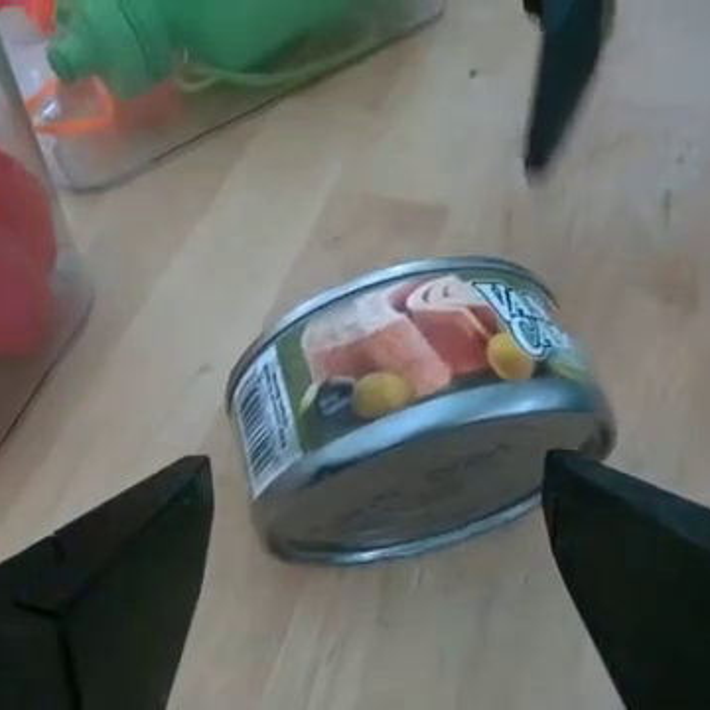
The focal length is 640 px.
Input: For my lab report, what is the width of the can @ column 413, row 387? (in millimetres)
Output: 77
Input: How far is the olive-green label @ column 438, row 334 from where the picture was taken? (in millimetres)
Output: 130
Input: Which is at a greater distance from the camera, the can @ column 413, row 387 or the green bottle @ column 119, row 40?
Output: green bottle
